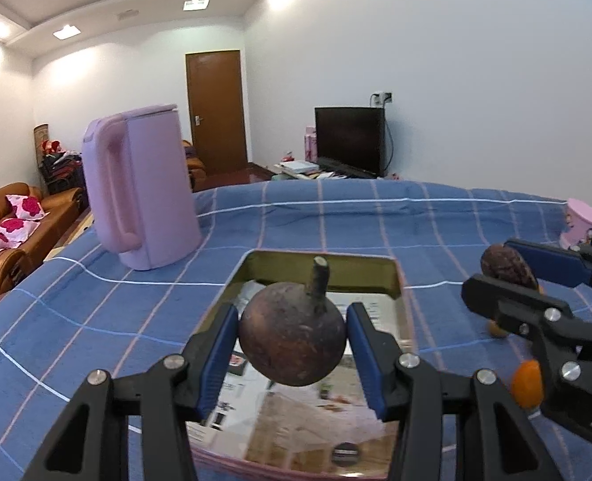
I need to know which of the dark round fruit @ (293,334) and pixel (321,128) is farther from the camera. pixel (321,128)
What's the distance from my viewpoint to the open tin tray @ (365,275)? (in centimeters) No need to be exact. 26 cm
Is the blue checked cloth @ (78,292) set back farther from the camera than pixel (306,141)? no
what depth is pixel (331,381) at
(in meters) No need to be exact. 0.18 m
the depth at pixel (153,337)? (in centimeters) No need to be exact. 22 cm
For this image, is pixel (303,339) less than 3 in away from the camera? no
